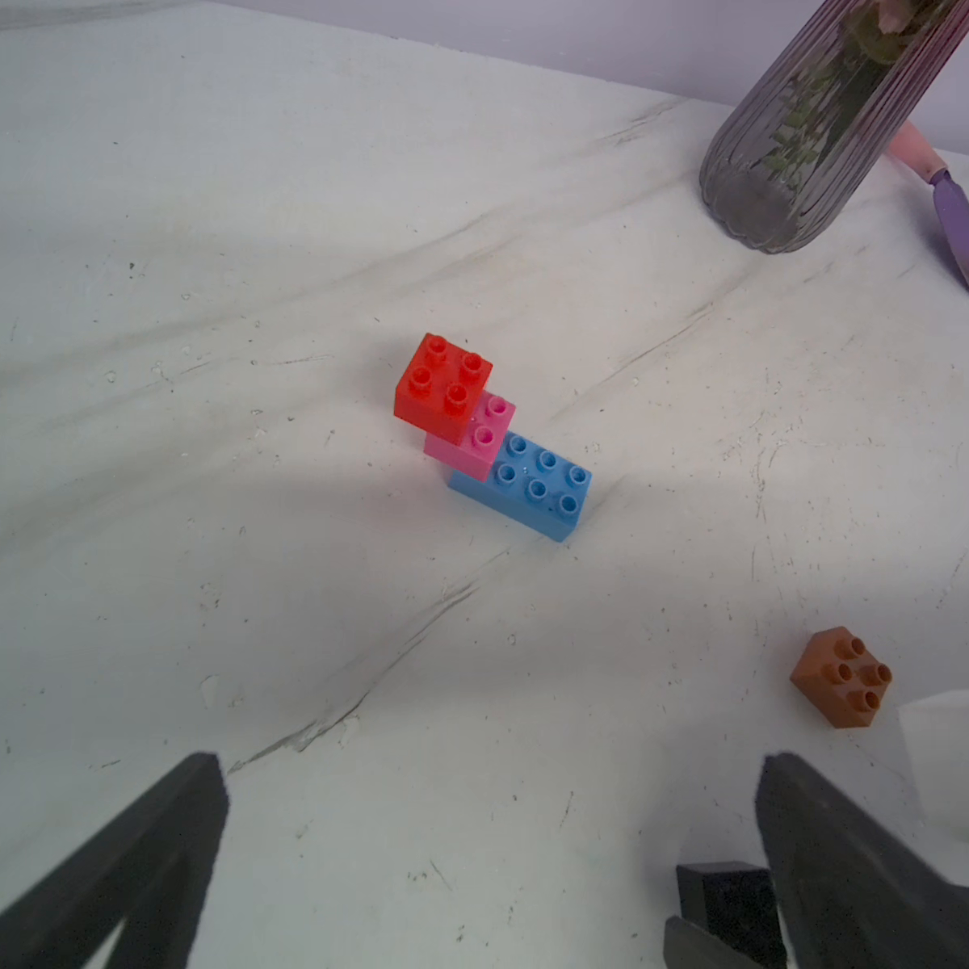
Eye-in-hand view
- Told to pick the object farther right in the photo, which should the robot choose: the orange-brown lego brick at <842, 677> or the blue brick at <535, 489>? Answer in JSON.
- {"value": "the orange-brown lego brick"}
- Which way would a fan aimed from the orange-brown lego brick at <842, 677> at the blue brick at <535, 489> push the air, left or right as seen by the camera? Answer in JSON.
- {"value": "left"}
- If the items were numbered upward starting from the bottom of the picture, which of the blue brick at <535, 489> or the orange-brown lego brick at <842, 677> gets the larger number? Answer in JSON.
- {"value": "the blue brick"}
